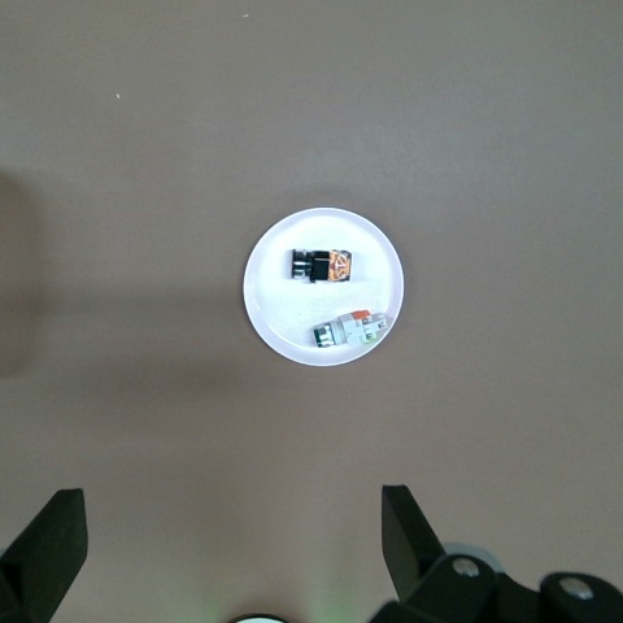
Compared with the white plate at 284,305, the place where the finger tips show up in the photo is lower.
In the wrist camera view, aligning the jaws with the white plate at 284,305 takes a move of 1.4 in to the right and 0.7 in up.
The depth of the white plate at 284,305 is 23.7 in.
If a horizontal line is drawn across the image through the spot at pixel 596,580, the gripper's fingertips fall above it.
